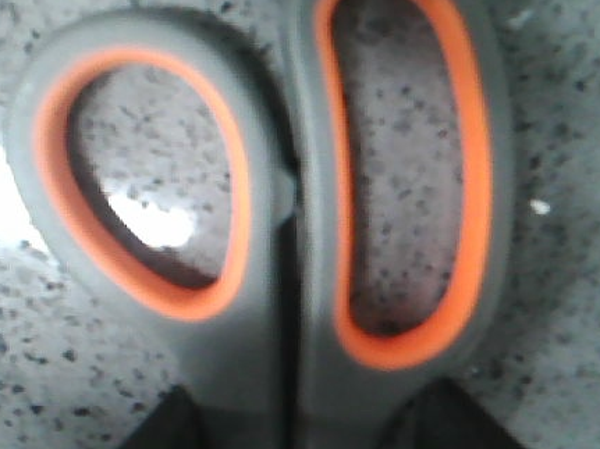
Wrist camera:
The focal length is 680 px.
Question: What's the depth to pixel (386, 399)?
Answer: 11.5 centimetres

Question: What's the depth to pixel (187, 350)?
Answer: 11.0 centimetres

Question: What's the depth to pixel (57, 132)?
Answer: 10.4 centimetres

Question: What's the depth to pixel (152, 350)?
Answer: 11.9 centimetres

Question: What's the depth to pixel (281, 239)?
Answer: 11.1 centimetres

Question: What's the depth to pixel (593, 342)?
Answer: 12.5 centimetres

